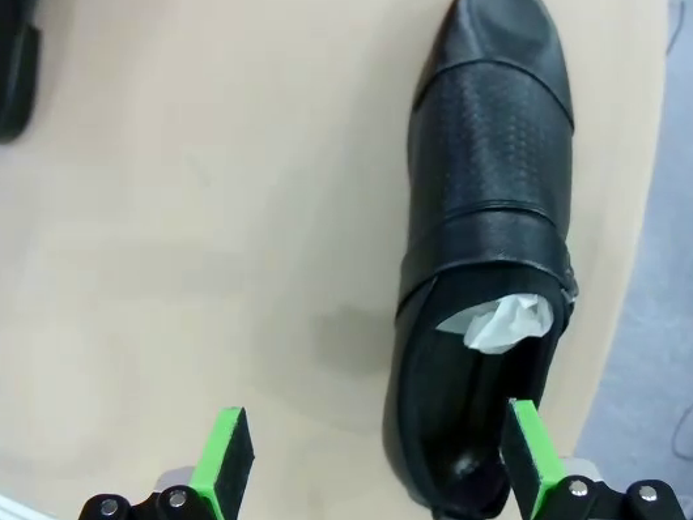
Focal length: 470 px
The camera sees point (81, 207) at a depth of 262 millimetres.
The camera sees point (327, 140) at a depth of 252 millimetres.
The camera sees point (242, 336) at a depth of 272 millimetres.
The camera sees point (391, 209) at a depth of 257 millimetres.
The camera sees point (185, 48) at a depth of 246 millimetres.
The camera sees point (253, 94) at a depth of 249 millimetres.
